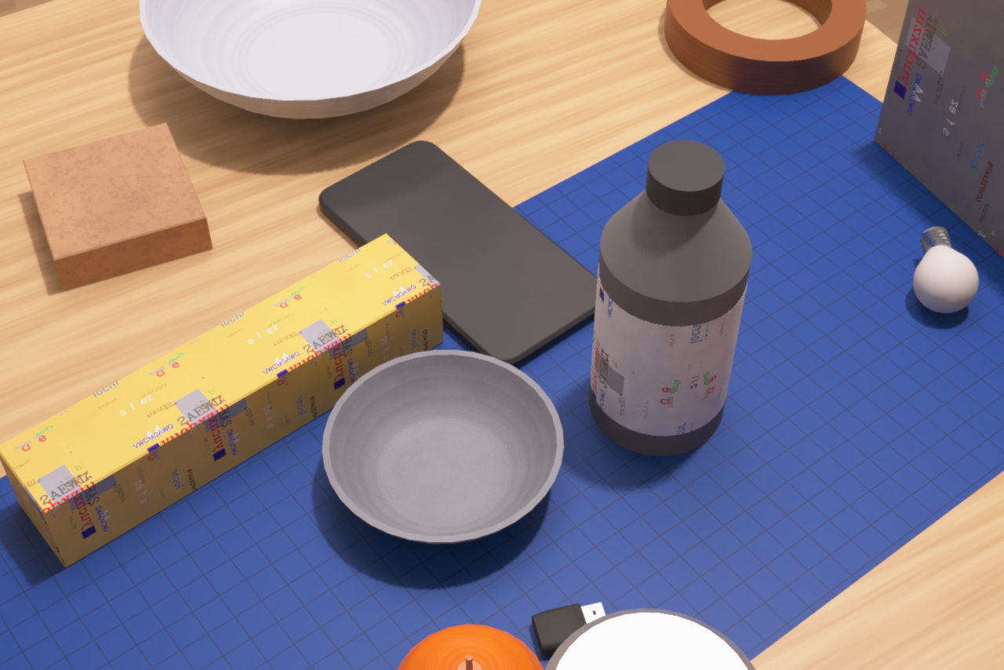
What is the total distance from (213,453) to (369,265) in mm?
114

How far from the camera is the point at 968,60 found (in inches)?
27.86

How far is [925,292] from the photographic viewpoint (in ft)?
2.294

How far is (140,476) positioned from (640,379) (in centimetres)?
21.6

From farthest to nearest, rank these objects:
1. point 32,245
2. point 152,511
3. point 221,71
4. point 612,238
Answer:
1. point 221,71
2. point 32,245
3. point 152,511
4. point 612,238

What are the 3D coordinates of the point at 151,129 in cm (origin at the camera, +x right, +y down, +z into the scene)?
(-18.7, -11.0, 77.1)

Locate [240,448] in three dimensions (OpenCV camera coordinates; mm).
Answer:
(-117, 51, 645)

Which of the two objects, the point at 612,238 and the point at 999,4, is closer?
the point at 612,238

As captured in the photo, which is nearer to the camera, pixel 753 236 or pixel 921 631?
pixel 921 631

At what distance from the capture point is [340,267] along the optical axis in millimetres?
676

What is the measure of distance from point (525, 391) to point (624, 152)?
198 mm

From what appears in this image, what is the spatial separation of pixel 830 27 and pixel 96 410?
1.530 feet

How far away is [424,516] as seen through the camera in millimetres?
629

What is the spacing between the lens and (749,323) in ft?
2.327

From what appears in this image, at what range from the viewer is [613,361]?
0.623m

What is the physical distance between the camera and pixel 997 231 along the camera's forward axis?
735 mm

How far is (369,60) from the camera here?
84.1cm

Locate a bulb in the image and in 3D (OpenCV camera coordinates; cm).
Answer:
(943,274), at (21.2, -2.9, 69.3)
